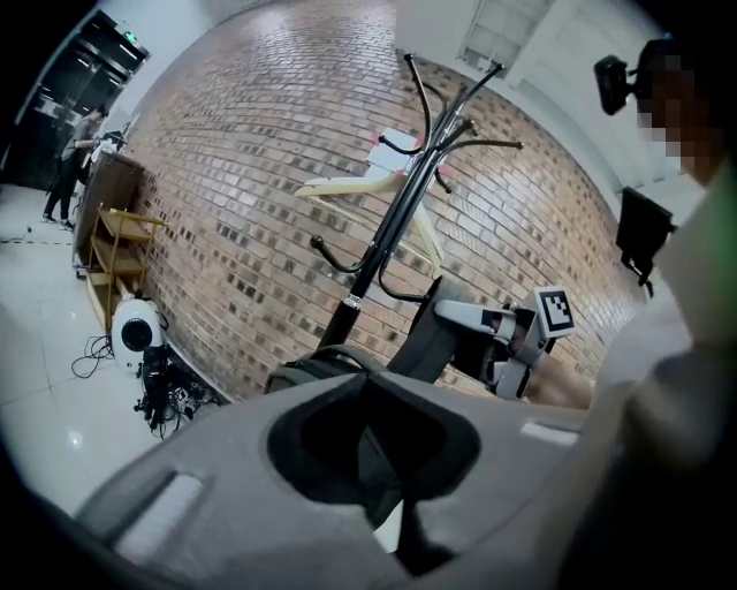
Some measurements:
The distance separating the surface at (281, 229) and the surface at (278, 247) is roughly 2.9 in.
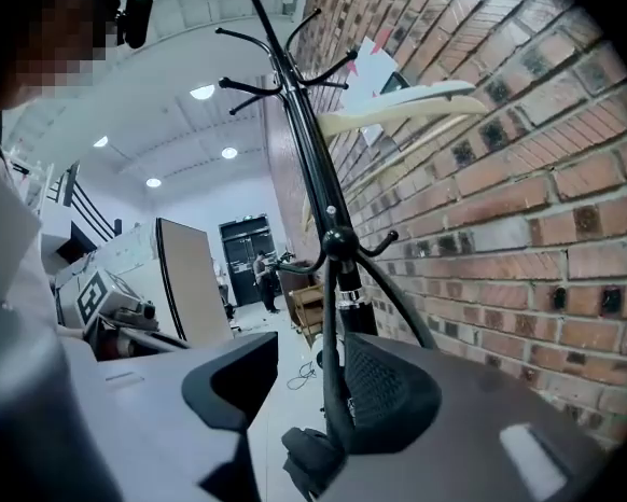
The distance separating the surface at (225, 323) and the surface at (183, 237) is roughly 50.5 in.
